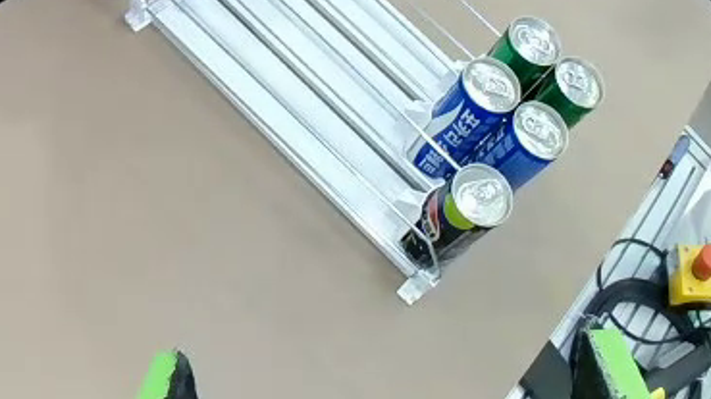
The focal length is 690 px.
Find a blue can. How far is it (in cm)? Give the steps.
Location: (528, 141)
Endpoints: (504, 123), (545, 167)
Size in pixels = √((545 − 504)² + (167 − 123)²) = 60 px
Actual size ≈ 4.8 cm
Depth = focal length × actual size / size in pixels = 690 × 4.8 / 60 = 55.2 cm
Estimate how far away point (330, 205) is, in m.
0.628
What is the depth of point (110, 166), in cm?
58.3
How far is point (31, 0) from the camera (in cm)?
62.0
